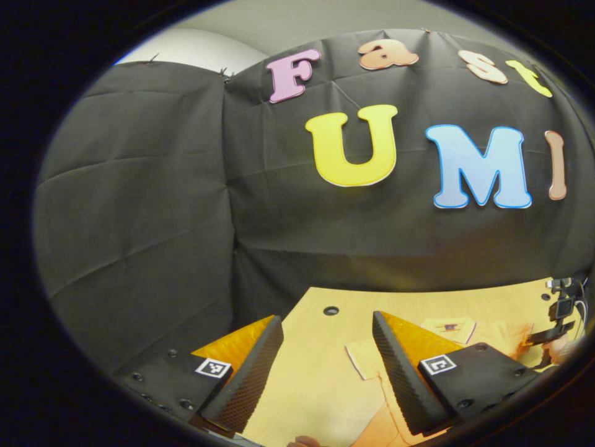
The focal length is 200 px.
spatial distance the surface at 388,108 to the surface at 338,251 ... 71.7 cm
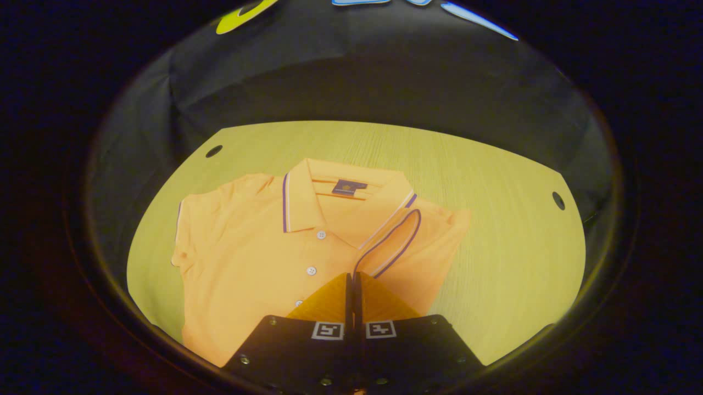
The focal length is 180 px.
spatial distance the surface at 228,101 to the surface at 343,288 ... 62.6 cm
